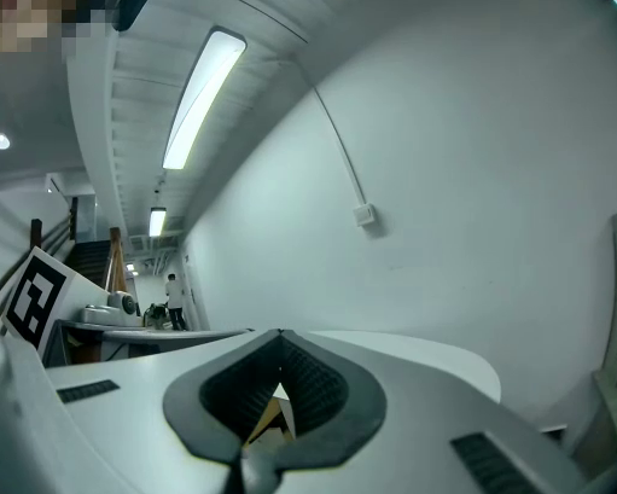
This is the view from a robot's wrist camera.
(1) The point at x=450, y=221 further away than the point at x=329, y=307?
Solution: no
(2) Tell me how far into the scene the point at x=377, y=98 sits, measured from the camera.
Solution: 0.713 metres
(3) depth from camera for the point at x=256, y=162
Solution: 1.355 metres
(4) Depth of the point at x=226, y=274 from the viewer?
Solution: 1.985 metres
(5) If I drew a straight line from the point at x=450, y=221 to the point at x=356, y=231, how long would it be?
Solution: 0.422 metres
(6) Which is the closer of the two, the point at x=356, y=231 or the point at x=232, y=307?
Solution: the point at x=356, y=231
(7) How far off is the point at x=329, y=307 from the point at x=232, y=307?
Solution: 1.419 metres
